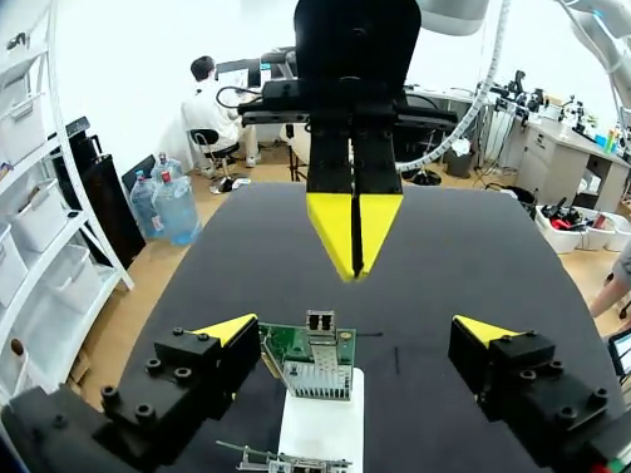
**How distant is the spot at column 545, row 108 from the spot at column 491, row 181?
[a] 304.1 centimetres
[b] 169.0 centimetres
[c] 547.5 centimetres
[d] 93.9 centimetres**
d

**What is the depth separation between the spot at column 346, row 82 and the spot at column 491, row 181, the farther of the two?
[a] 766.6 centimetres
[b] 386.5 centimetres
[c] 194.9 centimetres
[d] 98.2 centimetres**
c

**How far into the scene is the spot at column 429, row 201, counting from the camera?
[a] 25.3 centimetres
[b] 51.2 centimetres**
b

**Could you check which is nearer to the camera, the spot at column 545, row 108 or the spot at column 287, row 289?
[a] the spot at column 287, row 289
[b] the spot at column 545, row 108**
a

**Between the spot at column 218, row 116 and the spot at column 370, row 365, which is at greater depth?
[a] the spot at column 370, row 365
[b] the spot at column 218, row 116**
b

